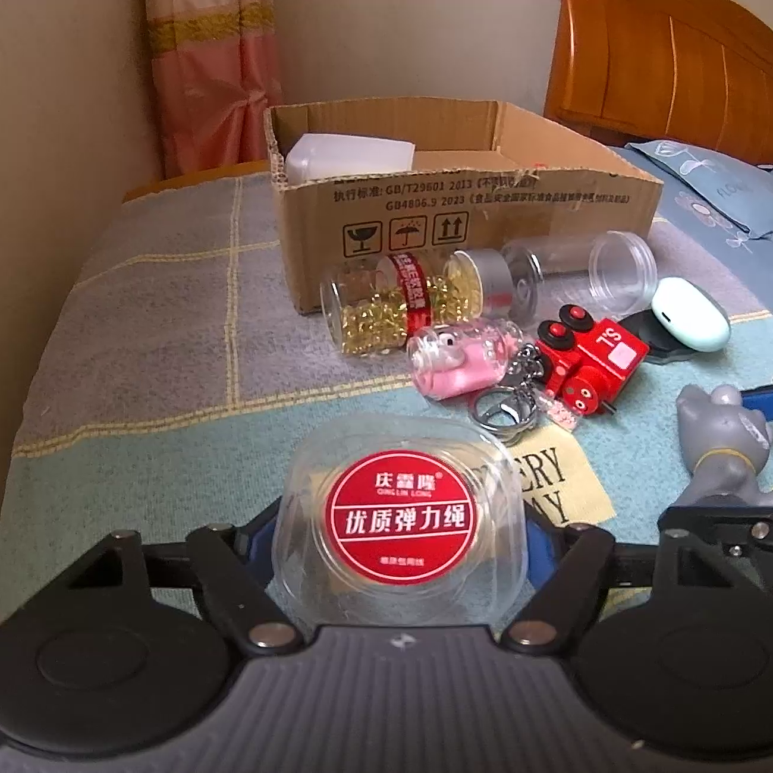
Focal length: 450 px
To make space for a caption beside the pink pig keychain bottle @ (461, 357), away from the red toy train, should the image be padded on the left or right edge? left
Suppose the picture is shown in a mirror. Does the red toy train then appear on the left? yes
